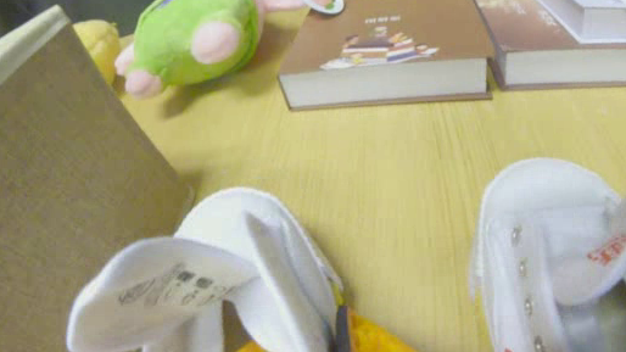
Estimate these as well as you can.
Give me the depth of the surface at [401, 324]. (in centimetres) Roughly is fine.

Depth: 18cm.

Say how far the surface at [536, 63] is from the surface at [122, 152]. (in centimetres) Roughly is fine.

Roughly 29cm in a straight line.

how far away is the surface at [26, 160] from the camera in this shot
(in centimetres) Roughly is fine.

Close to 15cm.

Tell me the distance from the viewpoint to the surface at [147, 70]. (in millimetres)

It's roughly 341mm from the lens.

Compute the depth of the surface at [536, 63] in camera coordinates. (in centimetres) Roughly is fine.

The surface at [536, 63] sits about 26cm away.

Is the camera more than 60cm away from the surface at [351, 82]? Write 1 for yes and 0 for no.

0

